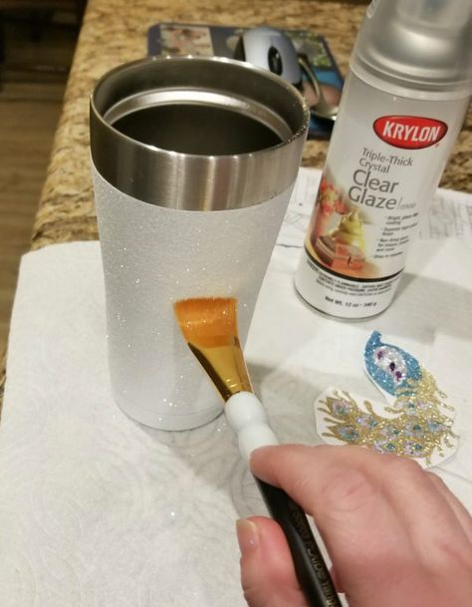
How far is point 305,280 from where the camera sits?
44 cm

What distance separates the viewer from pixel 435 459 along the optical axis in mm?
362

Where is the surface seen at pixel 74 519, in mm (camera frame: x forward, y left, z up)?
(312, 84, -112)

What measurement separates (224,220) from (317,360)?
0.18 meters

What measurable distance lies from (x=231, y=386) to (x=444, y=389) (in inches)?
7.5

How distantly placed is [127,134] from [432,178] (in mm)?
186

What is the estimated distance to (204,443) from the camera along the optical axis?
357 mm

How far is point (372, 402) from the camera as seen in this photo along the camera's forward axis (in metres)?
0.39

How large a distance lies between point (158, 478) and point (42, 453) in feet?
0.22

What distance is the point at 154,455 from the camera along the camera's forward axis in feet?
1.14

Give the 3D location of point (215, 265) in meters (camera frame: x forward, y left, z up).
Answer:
(0.28, 0.01, 0.02)

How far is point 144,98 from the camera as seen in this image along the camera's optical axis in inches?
12.0

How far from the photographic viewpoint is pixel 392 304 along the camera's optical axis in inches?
18.1

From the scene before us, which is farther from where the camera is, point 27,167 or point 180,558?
point 27,167

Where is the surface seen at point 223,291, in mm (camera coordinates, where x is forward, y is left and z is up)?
(295, 6, 6)

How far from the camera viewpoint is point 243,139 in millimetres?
315

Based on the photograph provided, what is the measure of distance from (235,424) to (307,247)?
0.19 m

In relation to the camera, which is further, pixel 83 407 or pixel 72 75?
pixel 72 75

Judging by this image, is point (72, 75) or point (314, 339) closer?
point (314, 339)

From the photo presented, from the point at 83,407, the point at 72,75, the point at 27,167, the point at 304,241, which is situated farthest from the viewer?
the point at 27,167

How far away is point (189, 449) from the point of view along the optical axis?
13.9 inches

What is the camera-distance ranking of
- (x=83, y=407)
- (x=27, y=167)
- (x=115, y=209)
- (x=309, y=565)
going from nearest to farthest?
(x=309, y=565) → (x=115, y=209) → (x=83, y=407) → (x=27, y=167)

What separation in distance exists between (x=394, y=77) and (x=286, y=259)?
19cm
